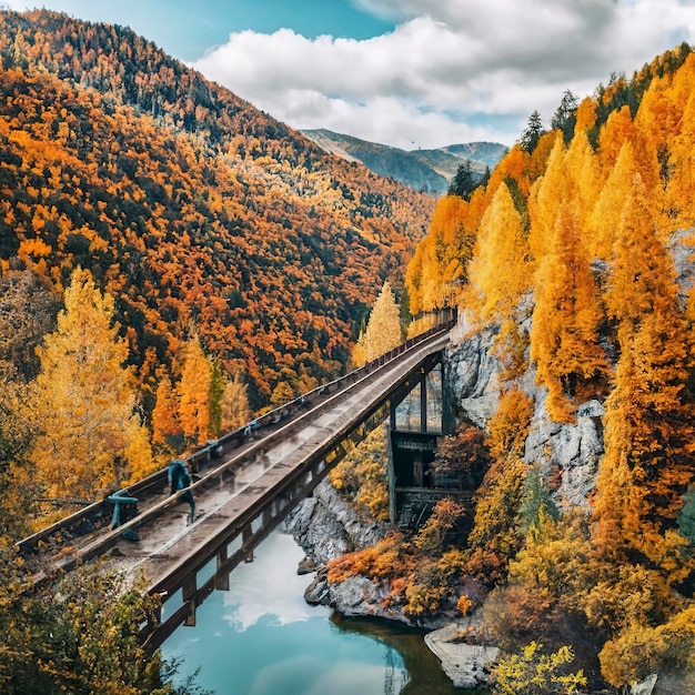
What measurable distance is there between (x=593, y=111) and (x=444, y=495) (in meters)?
49.3

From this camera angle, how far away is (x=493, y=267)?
44281 millimetres

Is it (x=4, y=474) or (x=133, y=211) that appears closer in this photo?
(x=4, y=474)

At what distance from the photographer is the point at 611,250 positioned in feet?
112

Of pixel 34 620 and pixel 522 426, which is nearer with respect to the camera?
pixel 34 620

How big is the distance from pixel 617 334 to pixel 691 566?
1099 centimetres

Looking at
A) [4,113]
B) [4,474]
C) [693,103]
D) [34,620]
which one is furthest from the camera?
[4,113]

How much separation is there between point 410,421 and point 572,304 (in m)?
31.5

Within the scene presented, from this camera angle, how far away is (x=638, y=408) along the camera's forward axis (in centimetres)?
2538

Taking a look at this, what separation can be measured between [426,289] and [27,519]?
5728cm

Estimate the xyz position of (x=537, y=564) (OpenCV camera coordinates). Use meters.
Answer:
(8.59, 9.79, 26.14)

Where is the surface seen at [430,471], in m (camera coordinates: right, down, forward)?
(6.25, 9.36, 43.78)

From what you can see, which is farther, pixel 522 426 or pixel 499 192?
pixel 499 192

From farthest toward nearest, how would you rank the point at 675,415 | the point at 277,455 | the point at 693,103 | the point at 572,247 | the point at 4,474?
1. the point at 693,103
2. the point at 572,247
3. the point at 675,415
4. the point at 277,455
5. the point at 4,474

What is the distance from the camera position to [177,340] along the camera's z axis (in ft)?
211

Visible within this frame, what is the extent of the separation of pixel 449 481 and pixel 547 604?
644 inches

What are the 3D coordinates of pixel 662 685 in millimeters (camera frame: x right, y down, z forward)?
(11266, 12101, 20734)

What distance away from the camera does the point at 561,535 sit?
2667cm

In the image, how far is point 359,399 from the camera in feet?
103

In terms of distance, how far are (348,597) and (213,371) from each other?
25.7 metres

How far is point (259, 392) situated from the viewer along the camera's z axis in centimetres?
7475

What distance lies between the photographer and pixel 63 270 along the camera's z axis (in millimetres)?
56188

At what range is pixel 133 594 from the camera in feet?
29.9
